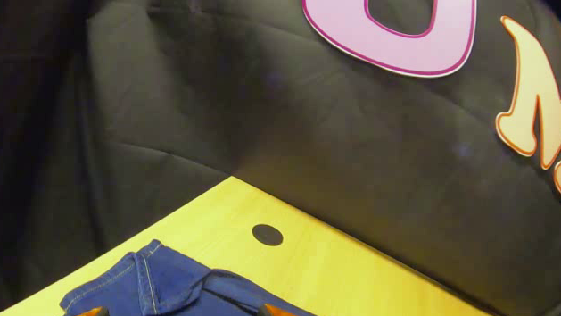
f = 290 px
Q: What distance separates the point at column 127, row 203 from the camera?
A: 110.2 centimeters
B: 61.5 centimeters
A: B
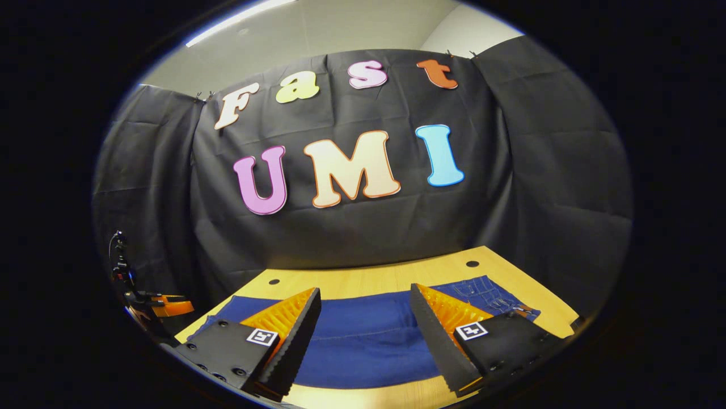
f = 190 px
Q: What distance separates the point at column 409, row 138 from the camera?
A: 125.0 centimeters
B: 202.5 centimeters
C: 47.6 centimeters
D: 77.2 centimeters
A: D
